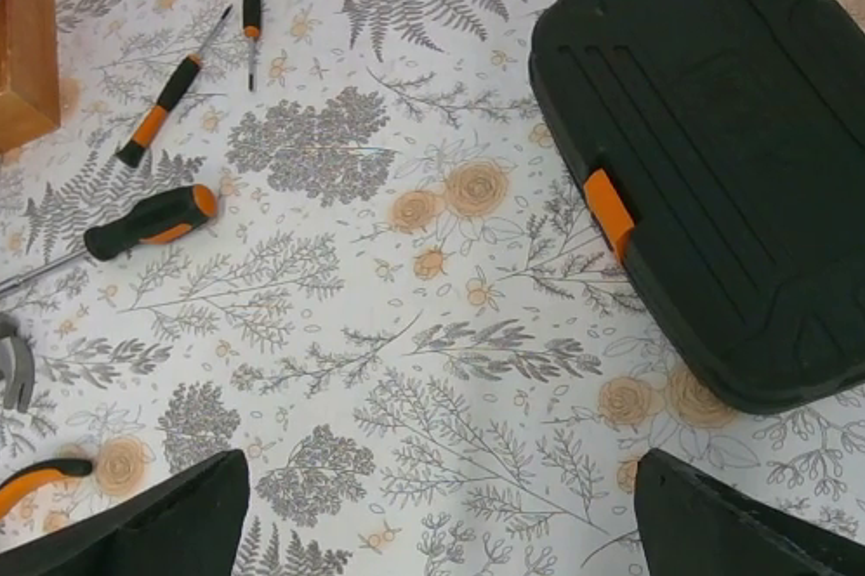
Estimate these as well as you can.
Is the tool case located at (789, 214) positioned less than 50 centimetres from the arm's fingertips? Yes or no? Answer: yes
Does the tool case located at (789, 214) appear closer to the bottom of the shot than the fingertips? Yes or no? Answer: no
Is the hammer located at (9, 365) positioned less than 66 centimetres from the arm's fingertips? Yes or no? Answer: yes
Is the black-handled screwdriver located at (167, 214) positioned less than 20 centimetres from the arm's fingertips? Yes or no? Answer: no
